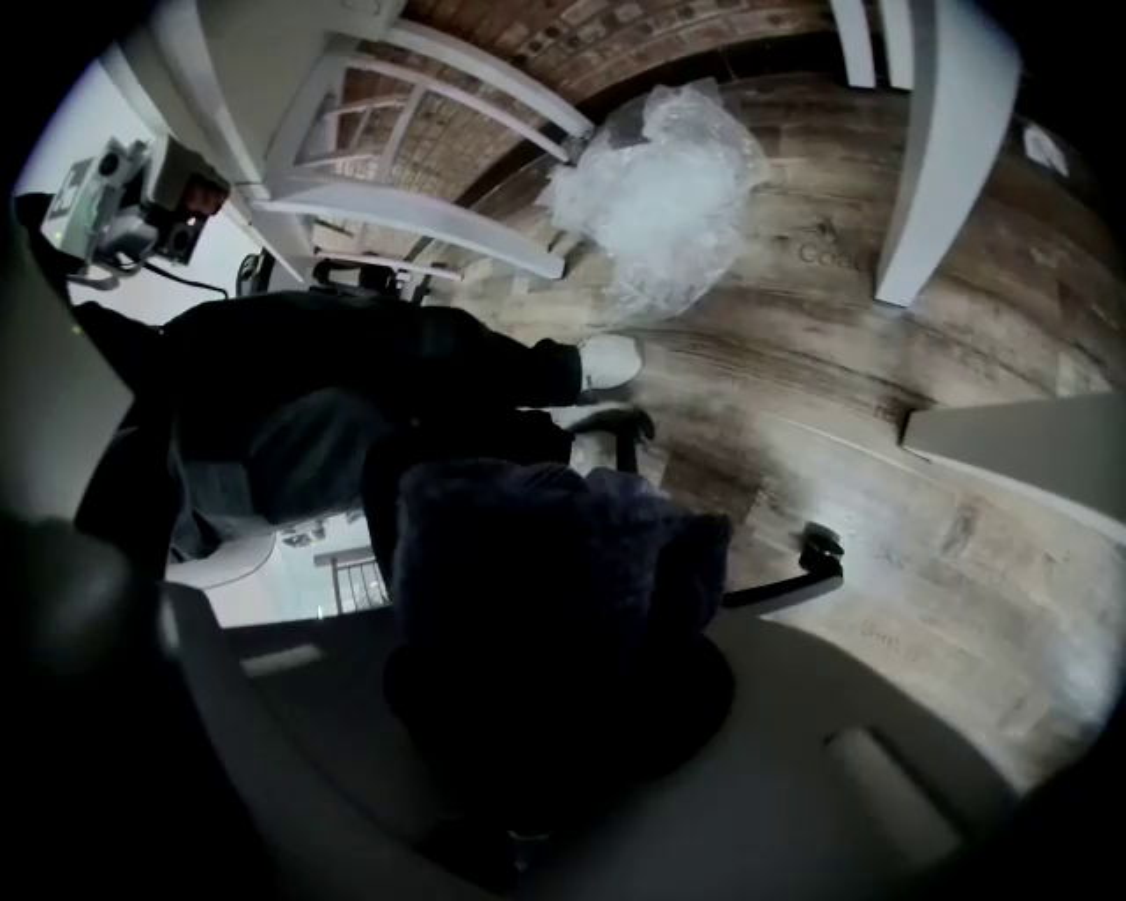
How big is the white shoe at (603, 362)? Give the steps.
Real size ~ 13.3 cm
Opposite edges: (581, 364), (642, 359)
Size in pixels = sqrt((642 - 581)**2 + (364 - 359)**2) = 61 px
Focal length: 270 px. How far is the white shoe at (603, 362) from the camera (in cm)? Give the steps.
Depth = focal length * real size / size in pixels = 270 * 13.3 / 61 = 58.9 cm
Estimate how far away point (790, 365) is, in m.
0.339
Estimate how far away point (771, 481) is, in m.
0.373
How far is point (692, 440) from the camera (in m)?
0.468
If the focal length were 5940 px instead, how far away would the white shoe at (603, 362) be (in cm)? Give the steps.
Depth = focal length * real size / size in pixels = 5940 * 13.3 / 61 = 1295.1 cm
